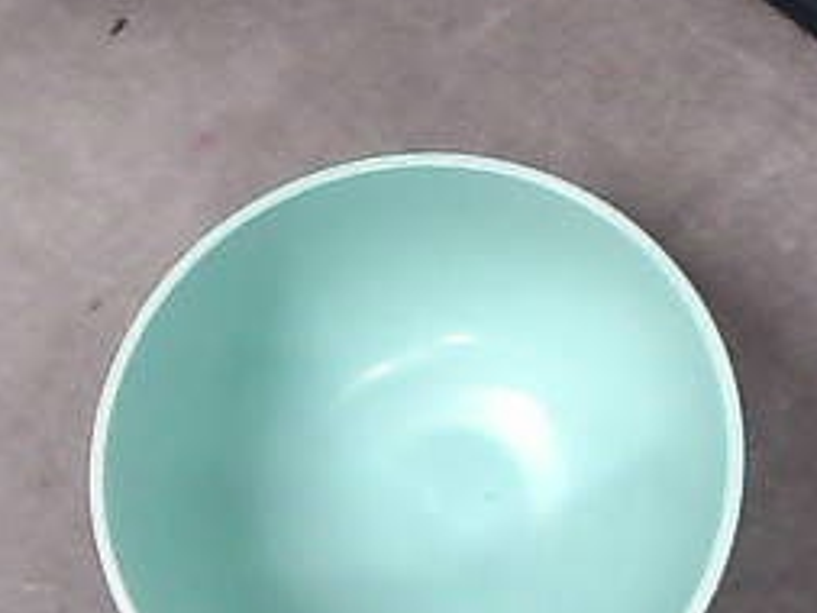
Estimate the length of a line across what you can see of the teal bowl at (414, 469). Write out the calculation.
True span ≈ 12.4 cm
Edges: (92, 469), (741, 469)
Span in pixels = 741 - 92 = 649 px
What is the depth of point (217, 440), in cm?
31.7
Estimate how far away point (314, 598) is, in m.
0.32
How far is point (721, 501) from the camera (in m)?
0.26
